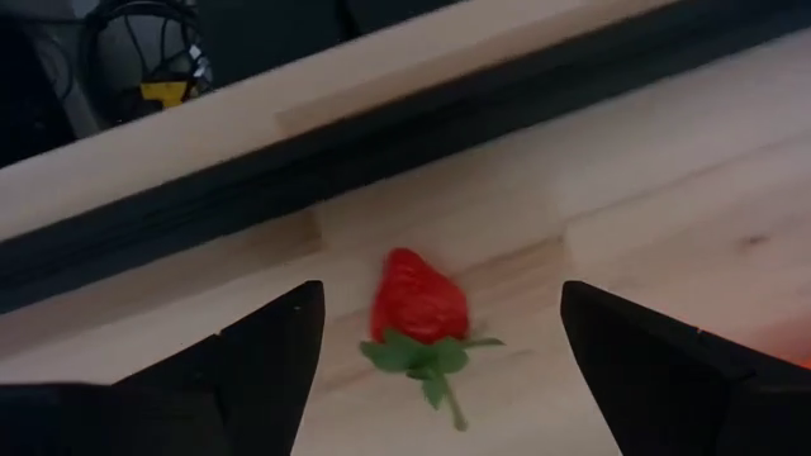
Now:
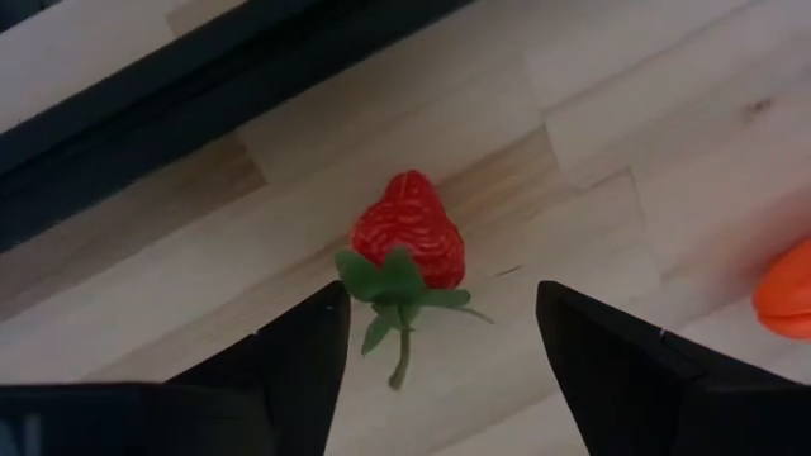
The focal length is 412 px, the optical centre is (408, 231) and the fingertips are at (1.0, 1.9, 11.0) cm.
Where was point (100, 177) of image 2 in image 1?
[200, 232]
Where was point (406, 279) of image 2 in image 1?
[411, 346]
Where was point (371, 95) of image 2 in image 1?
[422, 193]
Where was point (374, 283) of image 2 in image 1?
[393, 355]
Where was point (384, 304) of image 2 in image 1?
[419, 368]
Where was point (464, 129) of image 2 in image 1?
[494, 229]
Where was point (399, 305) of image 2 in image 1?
[431, 367]
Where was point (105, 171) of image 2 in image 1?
[206, 228]
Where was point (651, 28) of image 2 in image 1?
[660, 166]
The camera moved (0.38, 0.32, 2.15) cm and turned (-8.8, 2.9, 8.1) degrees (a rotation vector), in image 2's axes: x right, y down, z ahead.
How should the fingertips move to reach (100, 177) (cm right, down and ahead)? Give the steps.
In image 1: (200, 232)
Lens distortion: small
Corrected for the turn = (200, 232) rotated by (8.8, -2.9, -8.1) degrees = (170, 200)
Disparity in x = 170 - 100 = 70 px
Pixels from centre = 170 - 408 = -238 px
Depth = (focal length * move right - pixels from centre * move ahead) / disparity = (412 * 0.38 - (-238) * 2.15) / 70 = (156.56 - (-511.7)) / 70 = 668.26 / 70 = 9.5 cm
Right of the camera = (x - centre x) * depth / focal length = (100 - 408) * 9.5 / 412 = -7.1 cm
Down from the camera = (y - centre y) * depth / focal length = (177 - 231) * 9.5 / 412 = -1.2 cm
From the fingertips = (right, down, depth) - fingertips = (-7.1, -1.2, 9.5) - (1.0, 1.9, 11.0) = (-8.1, -3.1, -1.5) cm
If I closed now, would that point be between the fingertips? no
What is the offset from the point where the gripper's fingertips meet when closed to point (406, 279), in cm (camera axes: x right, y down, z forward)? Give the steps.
In image 1: (411, 346)
Lens distortion: small
Corrected for the turn = (411, 346) rotated by (8.8, -2.9, -8.1) degrees = (402, 280)
Disparity in x = 402 - 406 = -4 px, too small to triangulate
Estimated depth ~ 9.6 cm
Right of the camera = (x - centre x) * depth / focal length = (406 - 408) * 9.6 / 412 = 0.0 cm
Down from the camera = (y - centre y) * depth / focal length = (279 - 231) * 9.6 / 412 = 1.1 cm
From the fingertips = (right, down, depth) - fingertips = (0.0, 1.1, 9.6) - (1.0, 1.9, 11.0) = (-1.0, -0.8, -1.4) cm
If I closed now, would that point be between the fingertips? maybe
